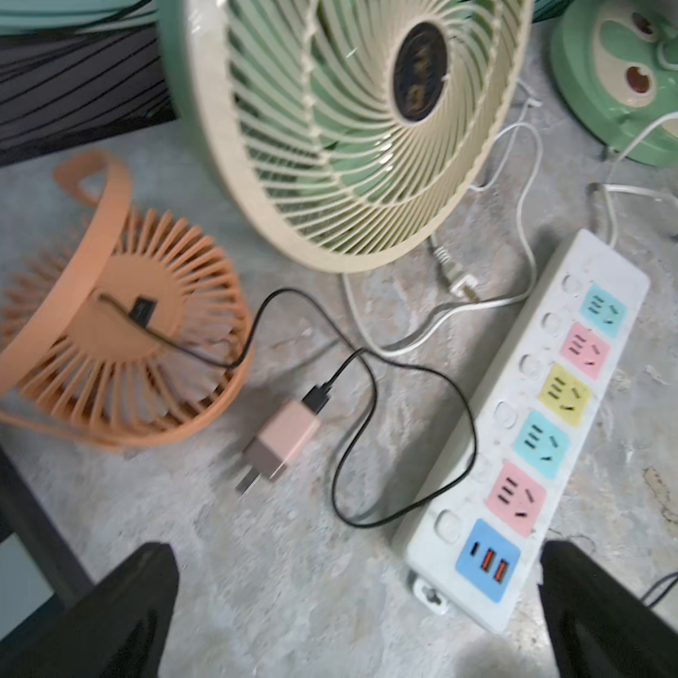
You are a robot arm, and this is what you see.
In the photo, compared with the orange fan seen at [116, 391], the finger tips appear lower.
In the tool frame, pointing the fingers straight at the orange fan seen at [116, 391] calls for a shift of 0.124 m to the left and 0.021 m down.
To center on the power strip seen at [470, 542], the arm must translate right.
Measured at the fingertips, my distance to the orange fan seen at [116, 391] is 0.162 m.
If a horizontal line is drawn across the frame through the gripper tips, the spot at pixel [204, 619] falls below it.
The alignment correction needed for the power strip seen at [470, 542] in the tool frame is 0.071 m to the right and 0.121 m down.
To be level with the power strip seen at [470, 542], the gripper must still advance 0.096 m.
